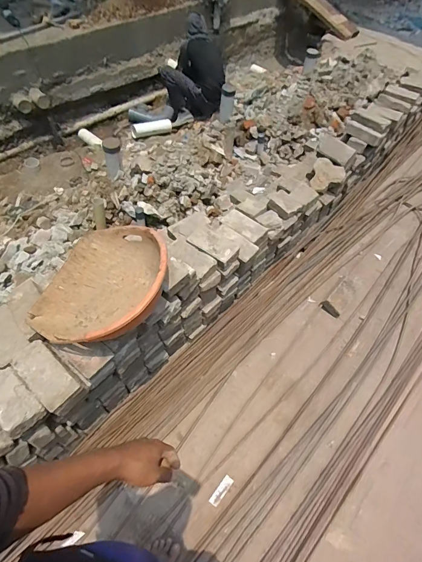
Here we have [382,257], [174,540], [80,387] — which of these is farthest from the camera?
[382,257]

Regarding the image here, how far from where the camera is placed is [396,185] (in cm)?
220.8

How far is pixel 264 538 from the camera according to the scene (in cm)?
116.9

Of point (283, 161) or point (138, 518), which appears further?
point (283, 161)

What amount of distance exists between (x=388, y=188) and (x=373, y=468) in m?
1.650

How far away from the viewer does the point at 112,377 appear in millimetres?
1185

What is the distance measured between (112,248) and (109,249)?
0.012 m

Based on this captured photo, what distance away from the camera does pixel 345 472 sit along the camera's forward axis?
1.297 metres

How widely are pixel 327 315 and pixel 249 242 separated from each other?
571 mm

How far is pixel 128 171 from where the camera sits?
92.23 inches

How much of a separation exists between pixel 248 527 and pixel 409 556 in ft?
1.773

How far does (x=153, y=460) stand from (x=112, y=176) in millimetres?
2091

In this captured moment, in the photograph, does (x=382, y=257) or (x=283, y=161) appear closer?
(x=382, y=257)

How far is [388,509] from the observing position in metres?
1.229

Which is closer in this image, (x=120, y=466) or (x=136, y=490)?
(x=120, y=466)

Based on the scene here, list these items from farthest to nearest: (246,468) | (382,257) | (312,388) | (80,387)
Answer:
(382,257) → (312,388) → (246,468) → (80,387)

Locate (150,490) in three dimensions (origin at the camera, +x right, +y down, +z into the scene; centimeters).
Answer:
(-21.6, 75.4, 123.4)

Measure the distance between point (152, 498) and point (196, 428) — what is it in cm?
28.2

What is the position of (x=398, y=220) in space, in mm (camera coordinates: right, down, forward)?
(1115, -362, 2045)

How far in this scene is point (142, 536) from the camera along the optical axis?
116.3cm

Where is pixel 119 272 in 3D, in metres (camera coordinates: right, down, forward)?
(-0.317, -0.028, 1.189)

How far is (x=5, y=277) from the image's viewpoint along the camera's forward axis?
5.366 ft

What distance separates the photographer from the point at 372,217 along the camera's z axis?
2.060 m
